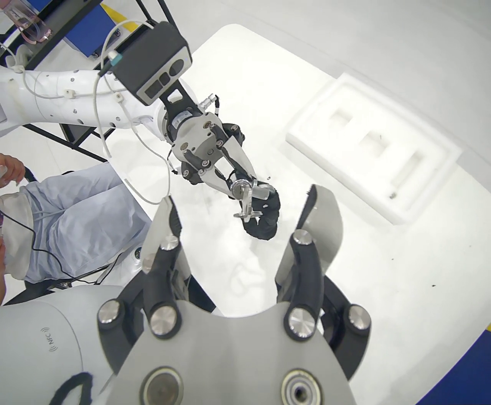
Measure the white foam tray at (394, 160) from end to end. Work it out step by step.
True size ≈ 31.9 cm
Endpoints: (314, 98), (435, 192)
Size in the image = sqrt((435 - 314)^2 + (192 - 98)^2) = 153 px
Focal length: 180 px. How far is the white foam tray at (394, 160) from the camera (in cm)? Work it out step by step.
Distance from the camera = focal length * true size / size in the image = 180 * 31.9 / 153 = 37.5 cm
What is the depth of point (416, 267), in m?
0.340
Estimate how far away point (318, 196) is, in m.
0.096
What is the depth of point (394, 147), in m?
0.370
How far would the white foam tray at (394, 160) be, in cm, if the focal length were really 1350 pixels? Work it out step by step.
Distance from the camera = focal length * true size / size in the image = 1350 * 31.9 / 153 = 281.5 cm
